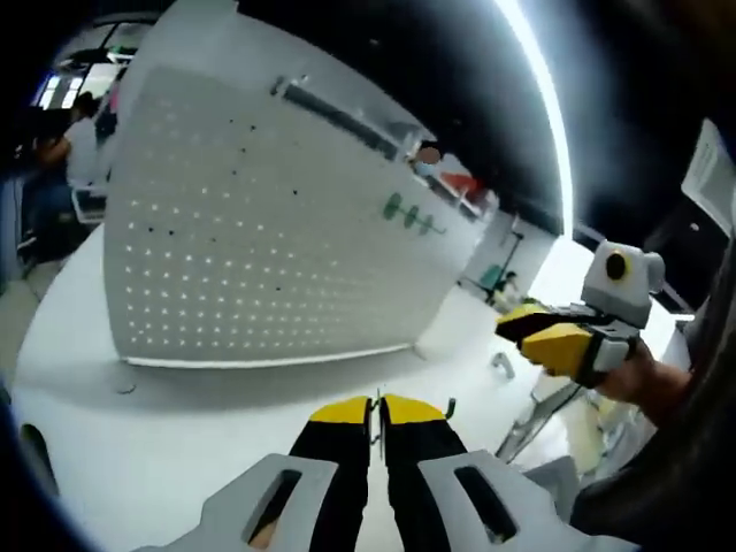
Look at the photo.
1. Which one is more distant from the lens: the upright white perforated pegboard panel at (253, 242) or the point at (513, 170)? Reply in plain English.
The point at (513, 170) is the more distant one.
